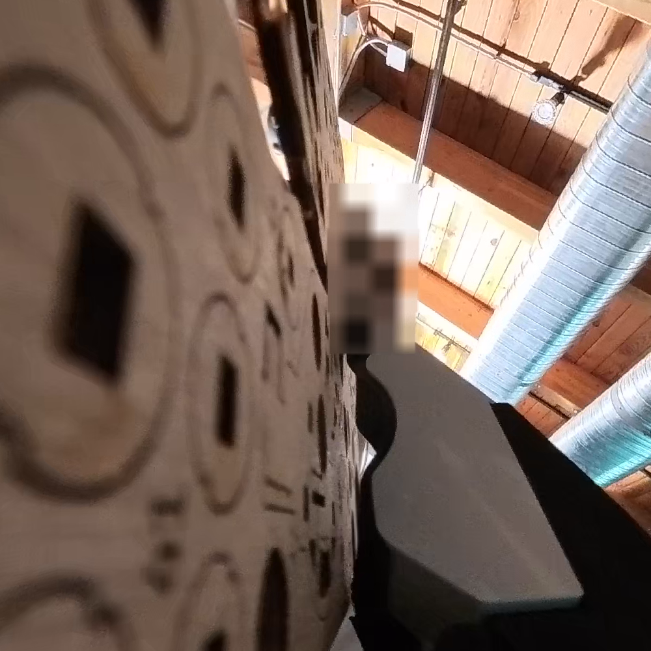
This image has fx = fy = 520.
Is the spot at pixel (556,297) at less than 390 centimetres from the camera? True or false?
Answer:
true
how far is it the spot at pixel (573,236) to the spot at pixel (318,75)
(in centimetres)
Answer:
Roughly 250.1 centimetres in a straight line.
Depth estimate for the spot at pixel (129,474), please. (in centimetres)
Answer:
Looks like 3.4 centimetres.
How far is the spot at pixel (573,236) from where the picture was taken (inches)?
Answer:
Estimated at 91.4 inches.
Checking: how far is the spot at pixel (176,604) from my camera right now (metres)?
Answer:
Approximately 0.036 metres.
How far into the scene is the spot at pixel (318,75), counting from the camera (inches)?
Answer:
It's 4.1 inches away.
